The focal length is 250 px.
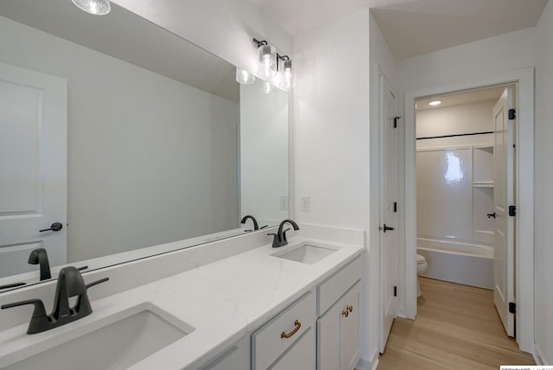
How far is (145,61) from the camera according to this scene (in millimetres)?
1105

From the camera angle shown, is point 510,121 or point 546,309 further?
point 510,121

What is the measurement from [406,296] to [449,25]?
7.41 ft

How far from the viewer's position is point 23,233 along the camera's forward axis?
795 millimetres

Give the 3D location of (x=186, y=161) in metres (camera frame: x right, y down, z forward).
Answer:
(-0.46, -0.12, 1.25)

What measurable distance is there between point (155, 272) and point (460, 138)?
13.2 feet

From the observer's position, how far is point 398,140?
2.31m

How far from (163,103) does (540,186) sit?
242 cm

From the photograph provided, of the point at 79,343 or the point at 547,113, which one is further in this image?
the point at 547,113

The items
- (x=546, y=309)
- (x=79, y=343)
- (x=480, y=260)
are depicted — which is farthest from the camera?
(x=480, y=260)

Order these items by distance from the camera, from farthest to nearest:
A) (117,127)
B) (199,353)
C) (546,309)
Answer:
1. (546,309)
2. (117,127)
3. (199,353)

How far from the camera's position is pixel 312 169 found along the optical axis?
6.03ft

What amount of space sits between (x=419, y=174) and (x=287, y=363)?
3.56 meters

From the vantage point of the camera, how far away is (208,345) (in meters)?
0.62

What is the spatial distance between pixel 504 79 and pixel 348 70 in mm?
1290

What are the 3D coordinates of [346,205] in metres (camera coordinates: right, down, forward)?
(0.48, 0.14, 1.69)

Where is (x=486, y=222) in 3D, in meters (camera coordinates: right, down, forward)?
(2.72, 0.49, 3.21)

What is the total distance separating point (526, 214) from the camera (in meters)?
1.81

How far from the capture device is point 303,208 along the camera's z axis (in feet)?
6.17

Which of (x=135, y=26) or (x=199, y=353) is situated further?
(x=135, y=26)

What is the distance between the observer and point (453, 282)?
307 centimetres

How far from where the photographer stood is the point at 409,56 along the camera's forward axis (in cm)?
227

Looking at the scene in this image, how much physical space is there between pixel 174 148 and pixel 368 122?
1187 millimetres
